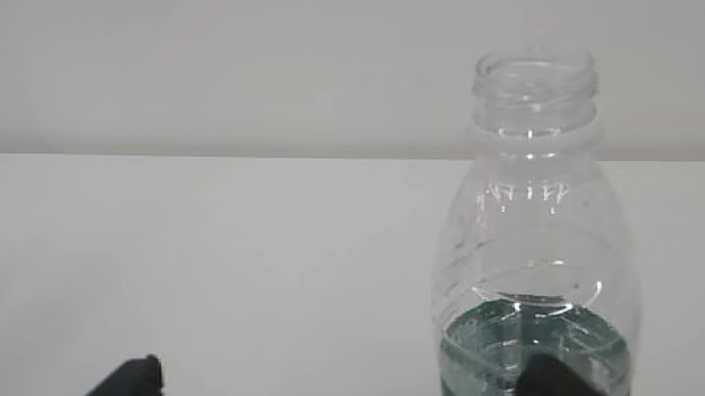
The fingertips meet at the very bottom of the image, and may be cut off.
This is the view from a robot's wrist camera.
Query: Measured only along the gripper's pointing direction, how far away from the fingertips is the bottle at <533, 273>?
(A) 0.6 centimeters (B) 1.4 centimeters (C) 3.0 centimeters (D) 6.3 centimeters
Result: D
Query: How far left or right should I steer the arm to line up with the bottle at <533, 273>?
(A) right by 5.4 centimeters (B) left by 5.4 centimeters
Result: A
